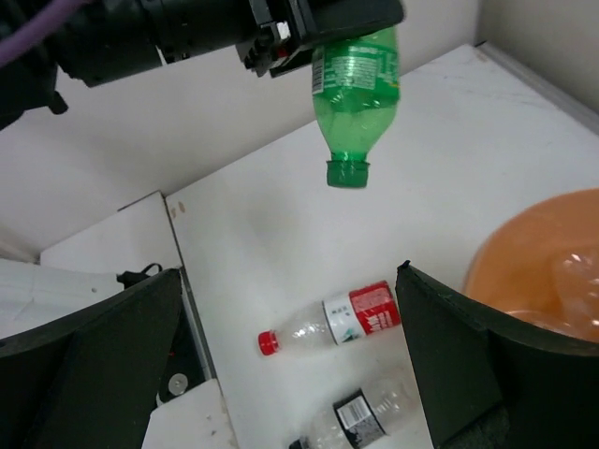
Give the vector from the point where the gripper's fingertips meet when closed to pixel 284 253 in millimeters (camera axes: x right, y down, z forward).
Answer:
(-23, 23, 457)

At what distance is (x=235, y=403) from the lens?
505 mm

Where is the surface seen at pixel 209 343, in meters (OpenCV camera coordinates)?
(-0.140, 0.177, 0.559)

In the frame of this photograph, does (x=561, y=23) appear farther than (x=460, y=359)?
Yes

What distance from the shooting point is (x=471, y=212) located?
22.21 inches

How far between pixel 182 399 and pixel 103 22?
488 mm

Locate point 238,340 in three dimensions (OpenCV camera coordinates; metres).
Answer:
(-0.094, 0.169, 0.550)

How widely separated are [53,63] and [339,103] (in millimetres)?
170

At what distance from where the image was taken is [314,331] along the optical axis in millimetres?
481

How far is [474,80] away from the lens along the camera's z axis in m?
0.698

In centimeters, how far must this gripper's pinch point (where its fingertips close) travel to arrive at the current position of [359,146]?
13.3

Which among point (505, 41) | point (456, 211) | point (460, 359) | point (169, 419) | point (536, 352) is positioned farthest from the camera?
point (505, 41)

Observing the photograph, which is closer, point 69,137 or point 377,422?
point 377,422

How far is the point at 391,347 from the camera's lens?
0.493m

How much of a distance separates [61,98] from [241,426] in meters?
0.440

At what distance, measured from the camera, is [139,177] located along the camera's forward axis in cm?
70.8

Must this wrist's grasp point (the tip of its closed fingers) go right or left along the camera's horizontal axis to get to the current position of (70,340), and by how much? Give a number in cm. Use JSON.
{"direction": "left", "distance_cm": 4.5}

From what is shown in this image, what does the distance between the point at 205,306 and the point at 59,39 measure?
45.9 centimetres

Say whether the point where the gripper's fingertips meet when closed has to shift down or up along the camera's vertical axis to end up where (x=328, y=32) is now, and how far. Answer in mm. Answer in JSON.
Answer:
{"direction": "up", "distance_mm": 133}

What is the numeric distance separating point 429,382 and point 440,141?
60.3cm

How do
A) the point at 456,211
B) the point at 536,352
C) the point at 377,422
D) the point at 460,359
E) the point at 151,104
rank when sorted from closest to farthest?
the point at 536,352 → the point at 460,359 → the point at 377,422 → the point at 456,211 → the point at 151,104

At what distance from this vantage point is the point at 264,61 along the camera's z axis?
0.240 meters

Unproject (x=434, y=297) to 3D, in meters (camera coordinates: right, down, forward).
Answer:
(0.038, 0.020, 0.106)

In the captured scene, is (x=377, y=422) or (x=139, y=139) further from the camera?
(x=139, y=139)

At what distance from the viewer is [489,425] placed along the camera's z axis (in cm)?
7.6

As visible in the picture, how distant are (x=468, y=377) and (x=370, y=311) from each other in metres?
0.389

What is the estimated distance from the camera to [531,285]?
40.3 cm
